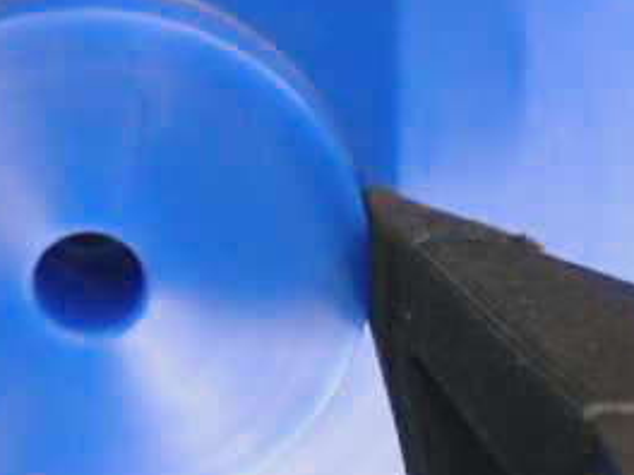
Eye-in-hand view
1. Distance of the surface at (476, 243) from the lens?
approx. 14.2 cm
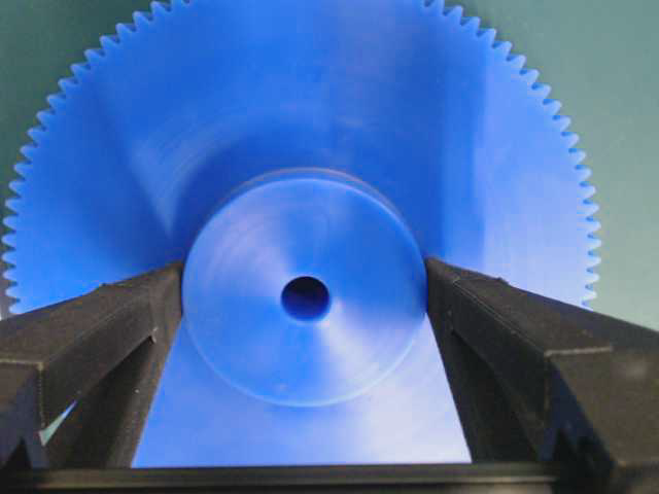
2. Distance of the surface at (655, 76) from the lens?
approx. 16.7 cm
